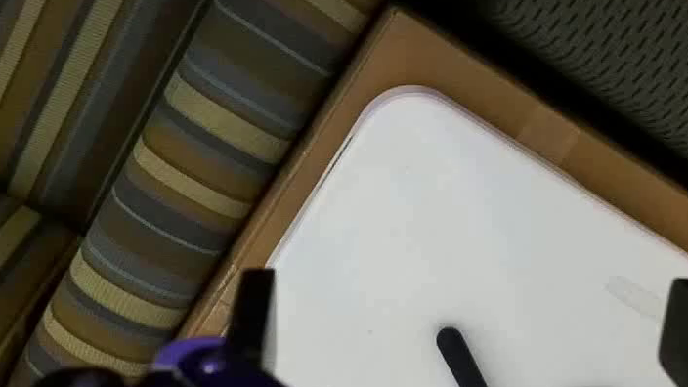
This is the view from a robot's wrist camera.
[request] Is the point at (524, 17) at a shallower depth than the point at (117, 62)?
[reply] yes
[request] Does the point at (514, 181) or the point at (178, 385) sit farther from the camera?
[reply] the point at (514, 181)
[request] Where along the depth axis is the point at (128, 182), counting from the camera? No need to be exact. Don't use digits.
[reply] six hundred seventy-eight millimetres
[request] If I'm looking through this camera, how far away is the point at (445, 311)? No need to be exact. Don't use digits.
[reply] six hundred forty-six millimetres
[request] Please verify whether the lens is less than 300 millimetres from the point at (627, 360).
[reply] no
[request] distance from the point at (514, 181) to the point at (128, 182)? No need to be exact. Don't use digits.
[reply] three hundred fifty-five millimetres
